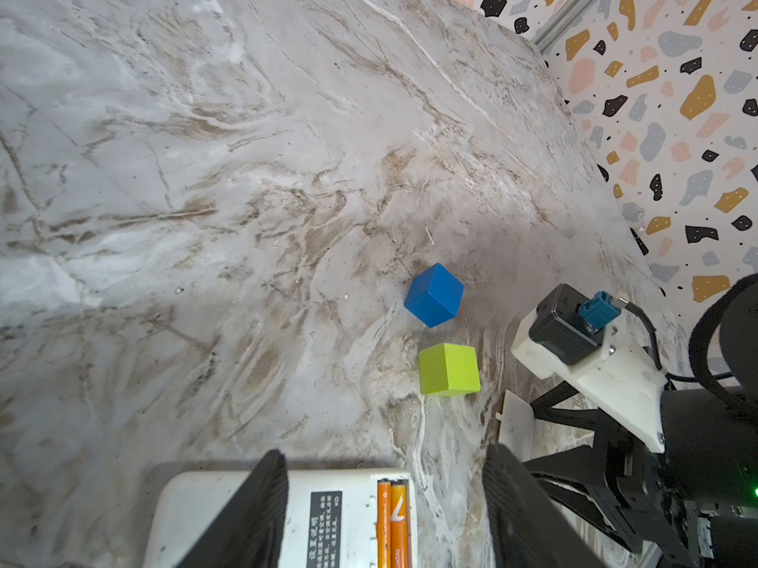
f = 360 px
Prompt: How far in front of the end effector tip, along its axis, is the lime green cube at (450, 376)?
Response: Around 12.1 cm forward.

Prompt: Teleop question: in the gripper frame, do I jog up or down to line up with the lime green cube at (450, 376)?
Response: For pointing at the lime green cube at (450, 376), the required vertical shift in gripper coordinates is down.

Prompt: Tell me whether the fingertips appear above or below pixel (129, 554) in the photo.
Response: The fingertips appear above pixel (129, 554) in the photo.

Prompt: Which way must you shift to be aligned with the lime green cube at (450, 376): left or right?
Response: I'm going with right.

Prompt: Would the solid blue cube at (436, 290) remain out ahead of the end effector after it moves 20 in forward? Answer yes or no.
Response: no

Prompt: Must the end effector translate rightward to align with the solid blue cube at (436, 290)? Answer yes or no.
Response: yes

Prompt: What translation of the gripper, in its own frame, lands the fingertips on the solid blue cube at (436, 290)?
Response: Move 4.0 cm right, 4.6 cm down and 16.5 cm forward.

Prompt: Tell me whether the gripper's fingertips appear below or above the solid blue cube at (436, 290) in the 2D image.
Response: The gripper's fingertips appear below the solid blue cube at (436, 290) in the 2D image.

